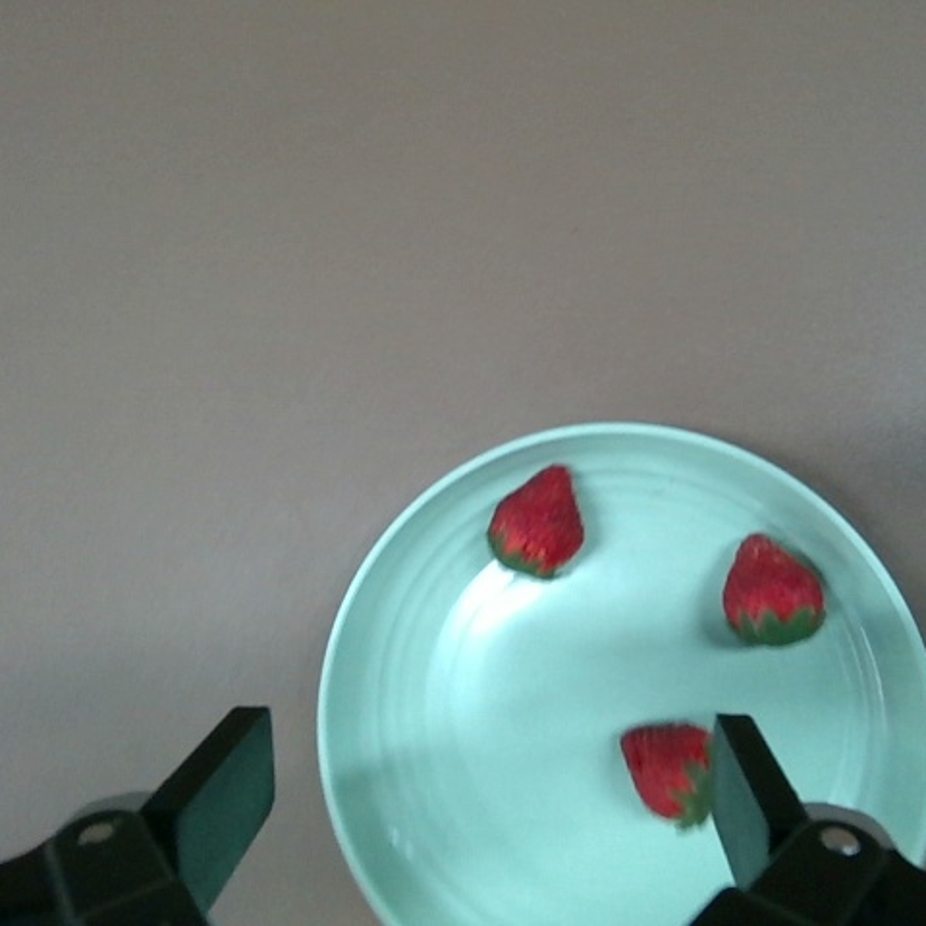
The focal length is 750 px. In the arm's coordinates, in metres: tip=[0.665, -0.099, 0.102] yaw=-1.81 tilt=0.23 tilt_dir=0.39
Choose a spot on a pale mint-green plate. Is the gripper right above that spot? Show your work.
Pale mint-green plate: pixel (481, 685)
Where the gripper would land: (552, 674)
Error right in the picture ≈ -0.026 m
Error up in the picture ≈ -0.003 m
Picture right, in the arm's axes = (cos(yaw), sin(yaw)) = (cos(-1.81), sin(-1.81)) = (-0.237, -0.972)
Picture up, in the arm's axes = (-sin(yaw), cos(yaw)) = (0.972, -0.237)
Move = error right × picture right + error up × picture up = -0.026 × (-0.237, -0.972) + (-0.003) × (0.972, -0.237) = (0.003, 0.026) m
Goal = tip + move = (0.665, -0.099) + (0.003, 0.026) = (0.668, -0.073) m
Length of the move = √(0.003² + 0.026²) = 0.026 m
Lined up (within 0.02 m)? 0.026 ≥ 0.02, so no
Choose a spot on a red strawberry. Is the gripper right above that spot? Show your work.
Red strawberry: pixel (537, 535)
Where the gripper would land: (552, 674)
Error right in the picture ≈ -0.001 m
Error up in the picture ≈ 0.049 m
Picture right, in the arm's axes = (cos(yaw), sin(yaw)) = (cos(-1.81), sin(-1.81)) = (-0.237, -0.972)
Picture up, in the arm's axes = (-sin(yaw), cos(yaw)) = (0.972, -0.237)
Move = error right × picture right + error up × picture up = -0.001 × (-0.237, -0.972) + 0.049 × (0.972, -0.237) = (0.048, -0.011) m
Goal = tip + move = (0.665, -0.099) + (0.048, -0.011) = (0.713, -0.110) m
Length of the move = √(0.048² + (-0.011)²) = 0.049 m
Lined up (within 0.02 m)? 0.049 ≥ 0.02, so no
